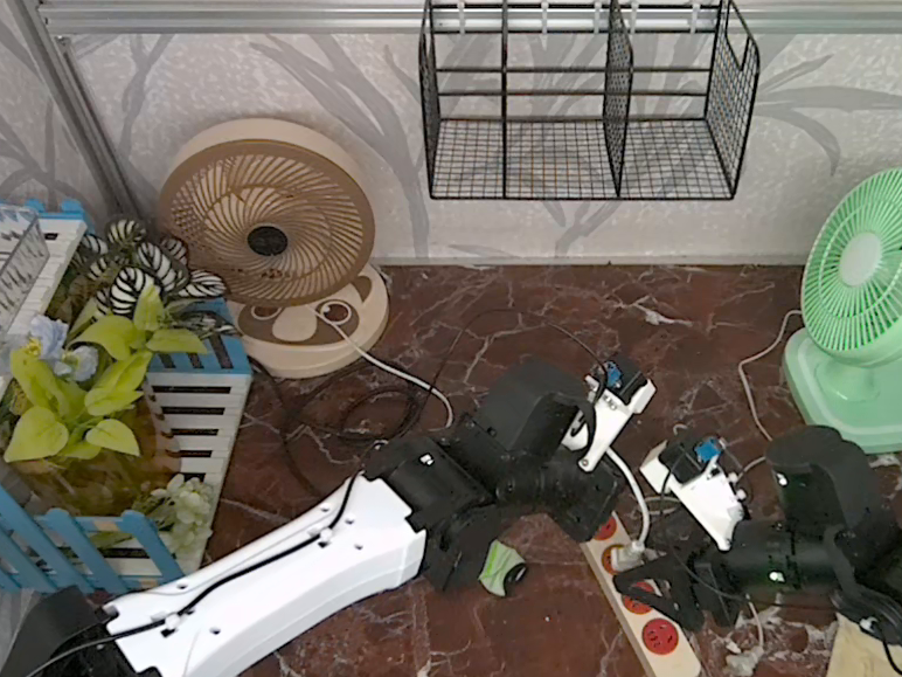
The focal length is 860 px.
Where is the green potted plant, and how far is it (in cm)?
(73, 385), 81.4 cm
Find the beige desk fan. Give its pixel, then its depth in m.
(276, 218), 0.938 m
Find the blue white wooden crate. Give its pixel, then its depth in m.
(50, 416), 0.756 m
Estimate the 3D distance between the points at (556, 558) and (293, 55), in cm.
66.0
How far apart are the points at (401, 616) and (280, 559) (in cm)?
44.3
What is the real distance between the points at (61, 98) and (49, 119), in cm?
2.9
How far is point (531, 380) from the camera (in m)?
0.597
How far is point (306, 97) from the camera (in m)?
1.071
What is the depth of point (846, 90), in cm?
106.6
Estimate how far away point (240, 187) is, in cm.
91.6
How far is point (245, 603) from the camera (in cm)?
47.3
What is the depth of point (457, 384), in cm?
110.2
